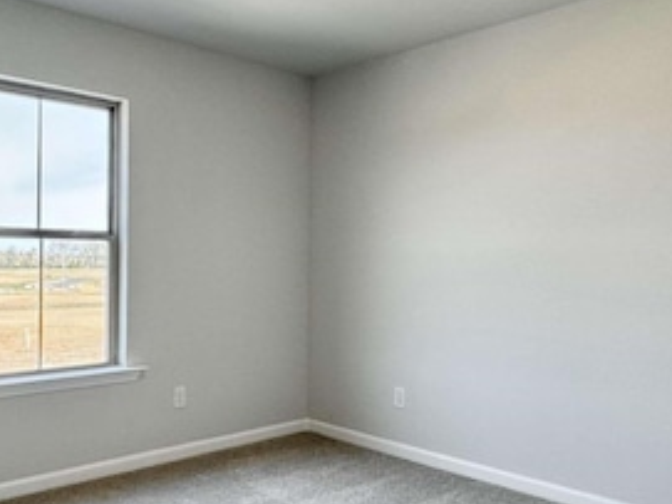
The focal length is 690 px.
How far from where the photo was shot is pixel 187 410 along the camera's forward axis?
4.07 m

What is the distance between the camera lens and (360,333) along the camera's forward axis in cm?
450

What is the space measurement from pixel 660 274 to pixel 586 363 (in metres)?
0.55

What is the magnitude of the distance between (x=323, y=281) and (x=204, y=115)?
54.2 inches

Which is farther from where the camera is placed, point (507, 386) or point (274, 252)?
point (274, 252)

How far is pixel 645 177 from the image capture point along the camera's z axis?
3.35 m

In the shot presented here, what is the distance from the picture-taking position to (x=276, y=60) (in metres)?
4.43

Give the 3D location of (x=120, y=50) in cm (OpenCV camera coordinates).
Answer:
(-121, -111, 370)

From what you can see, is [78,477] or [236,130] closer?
[78,477]

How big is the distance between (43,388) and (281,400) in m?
1.73

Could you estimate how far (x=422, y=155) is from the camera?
13.7 ft

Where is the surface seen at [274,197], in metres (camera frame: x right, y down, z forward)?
(-0.44, -0.36, 4.57)

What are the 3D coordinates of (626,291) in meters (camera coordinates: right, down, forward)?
(1.31, 0.18, 3.41)

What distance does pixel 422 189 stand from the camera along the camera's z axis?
4169 millimetres

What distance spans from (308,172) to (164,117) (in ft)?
3.93

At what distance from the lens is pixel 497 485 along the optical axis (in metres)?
3.80

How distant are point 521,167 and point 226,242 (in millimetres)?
1764

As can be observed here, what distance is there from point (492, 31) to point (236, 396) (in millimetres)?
2610

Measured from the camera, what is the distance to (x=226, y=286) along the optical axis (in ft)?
14.1

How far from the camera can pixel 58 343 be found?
11.6 ft

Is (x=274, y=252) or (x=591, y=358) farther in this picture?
(x=274, y=252)
